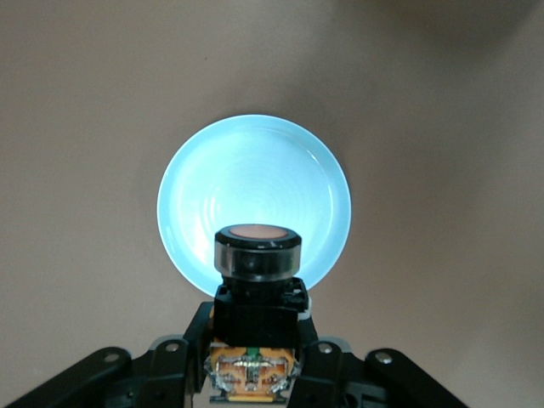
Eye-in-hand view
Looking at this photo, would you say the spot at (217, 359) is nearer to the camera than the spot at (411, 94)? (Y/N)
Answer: Y
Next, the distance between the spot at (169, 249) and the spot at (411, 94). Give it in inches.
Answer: 11.1 in
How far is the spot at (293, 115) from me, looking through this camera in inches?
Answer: 12.6 in
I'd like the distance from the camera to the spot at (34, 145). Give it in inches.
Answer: 12.2 in
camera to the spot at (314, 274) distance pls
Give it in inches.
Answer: 13.1 in
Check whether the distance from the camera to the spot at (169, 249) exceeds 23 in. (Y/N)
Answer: N
